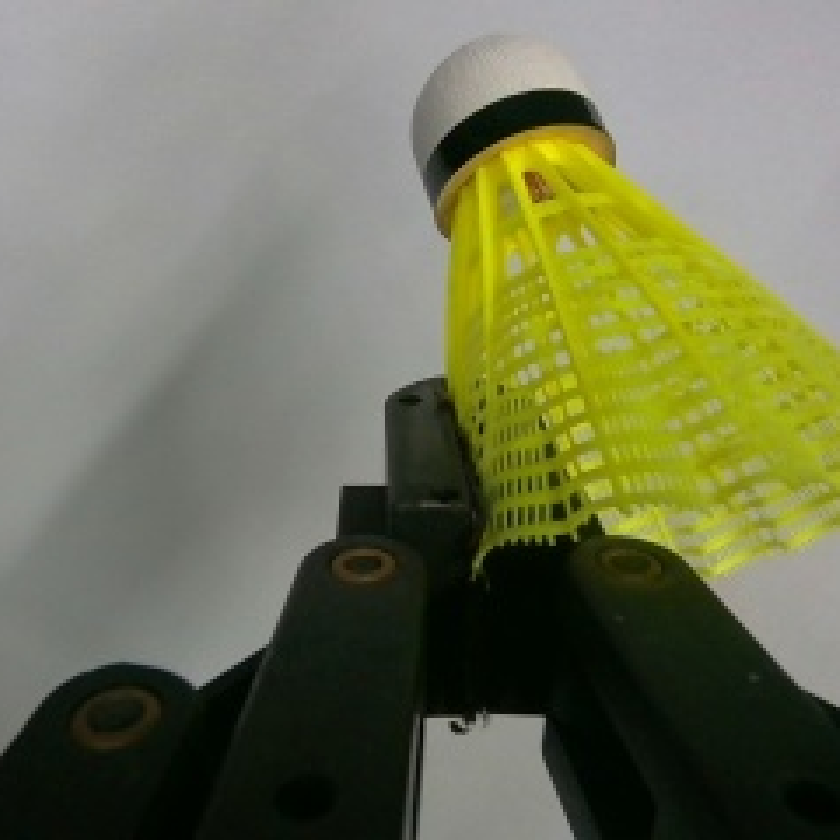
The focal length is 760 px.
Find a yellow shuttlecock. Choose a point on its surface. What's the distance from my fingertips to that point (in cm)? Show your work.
Where the fingertips would meet: pixel (446, 470), depth ≈ 11.4 cm
Yellow shuttlecock: pixel (673, 421), depth ≈ 8.3 cm
Forward = object depth − fingertip depth = 8.3 − 11.4 = -3.1 cm
Right of the fingertips ≈ 2.2 cm
Down from the fingertips ≈ -0.7 cm
Distance = √(forward² + right² + down²) = √((-3.1)² + 2.2² + (-0.7)²) = 3.9 cm
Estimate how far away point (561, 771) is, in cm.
7.7
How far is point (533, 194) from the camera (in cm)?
9.3
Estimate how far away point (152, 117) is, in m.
0.21
